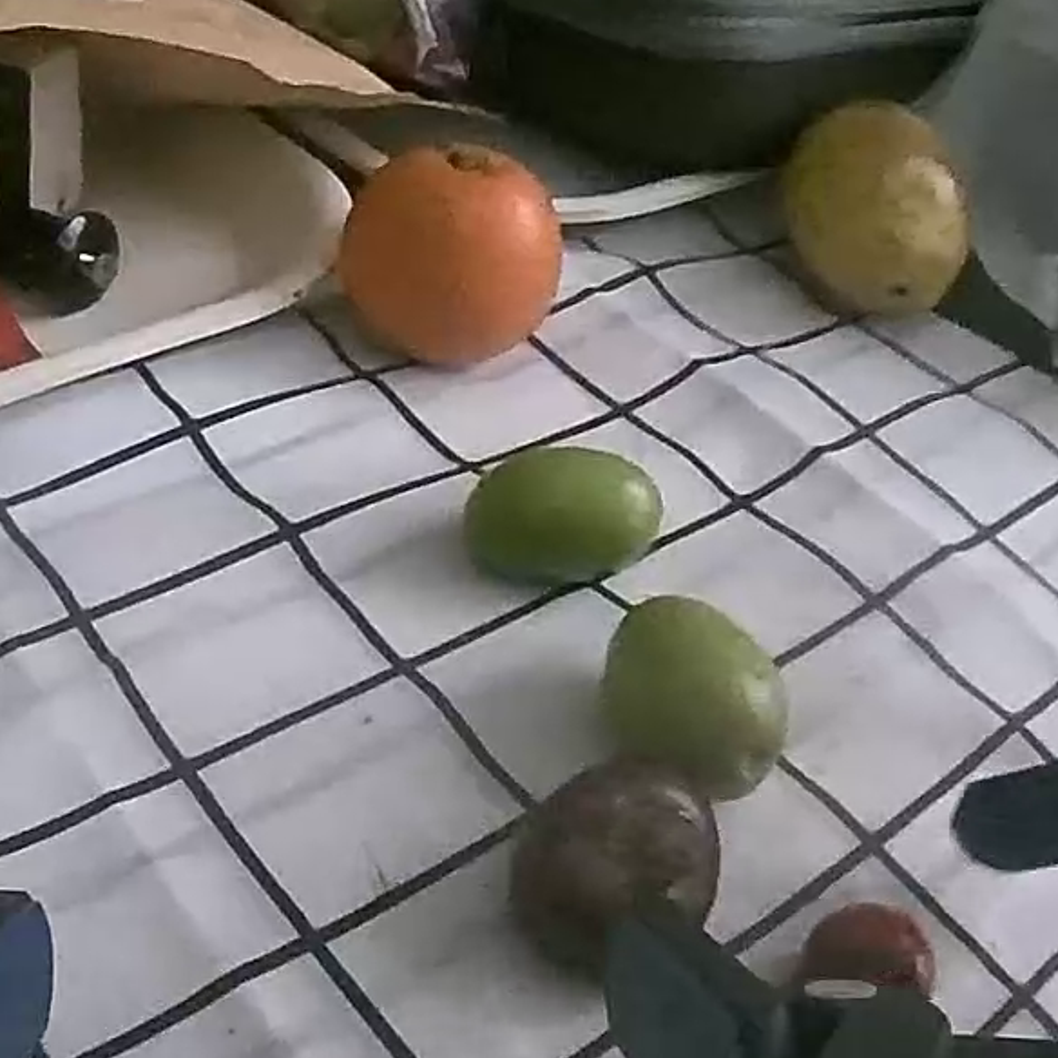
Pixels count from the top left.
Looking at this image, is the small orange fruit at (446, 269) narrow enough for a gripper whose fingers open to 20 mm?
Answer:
no
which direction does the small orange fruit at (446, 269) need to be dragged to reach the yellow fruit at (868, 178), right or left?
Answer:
right
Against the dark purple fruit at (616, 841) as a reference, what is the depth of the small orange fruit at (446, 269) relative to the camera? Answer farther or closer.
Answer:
farther
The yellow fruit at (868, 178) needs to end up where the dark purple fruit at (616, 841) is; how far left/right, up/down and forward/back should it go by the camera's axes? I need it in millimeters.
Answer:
100 mm left, 150 mm down, 127 mm back
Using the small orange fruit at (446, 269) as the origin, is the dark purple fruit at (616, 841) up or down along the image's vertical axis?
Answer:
down
